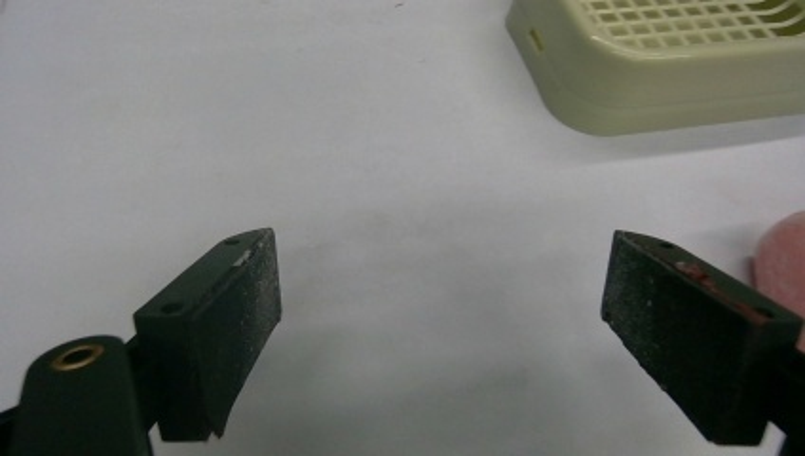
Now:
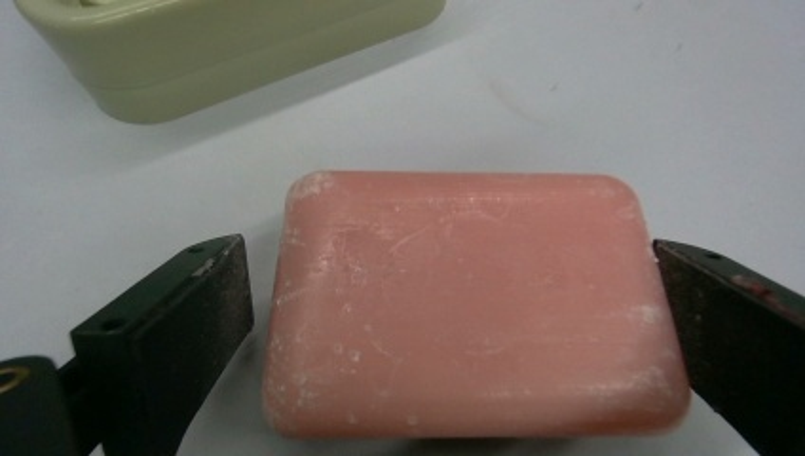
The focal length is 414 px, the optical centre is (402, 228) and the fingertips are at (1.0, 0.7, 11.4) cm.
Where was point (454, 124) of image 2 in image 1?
out of view
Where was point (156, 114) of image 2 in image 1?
[603, 129]
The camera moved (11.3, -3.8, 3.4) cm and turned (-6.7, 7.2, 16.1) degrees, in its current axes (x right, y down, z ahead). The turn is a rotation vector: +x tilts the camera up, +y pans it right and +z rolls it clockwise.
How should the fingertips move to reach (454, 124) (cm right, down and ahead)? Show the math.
Match in image 1: out of view, so can't triangulate
Depth ≈ 12.7 cm
Right of the camera = (x − centre x) × depth / focal length = (454 − 402) × 12.7 / 414 = 1.6 cm
Down from the camera = (y − centre y) × depth / focal length = (124 − 228) × 12.7 / 414 = -3.2 cm
Offset = (right, down, depth) − fingertips = (1.6, -3.2, 12.7) − (1.0, 0.7, 11.4) = (0.6, -3.9, 1.3) cm
Would closing now pinch that exact spot? no
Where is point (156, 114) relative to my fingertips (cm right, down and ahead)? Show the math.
Match in image 1: (603, 129)
Lens distortion: small
Corrected for the turn = (603, 129) rotated by (6.7, -7.2, -16.1) degrees = (509, 37)
Parallax in x = 509 − 156 = 353 px
Pixels from centre = 509 − 402 = 107 px
Depth = (focal length × move right − pixels from centre × move ahead) / parallax = (414 × 11.3 − 107 × 3.4) / 353 = (4678.2 − 363.8) / 353 = 4314.4 / 353 = 12.2 cm
Right of the camera = (x − centre x) × depth / focal length = (156 − 402) × 12.2 / 414 = -7.2 cm
Down from the camera = (y − centre y) × depth / focal length = (114 − 228) × 12.2 / 414 = -3.4 cm
Offset = (right, down, depth) − fingertips = (-7.2, -3.4, 12.2) − (1.0, 0.7, 11.4) = (-8.2, -4.1, 0.8) cm
Would closing now pinch that exact spot? no
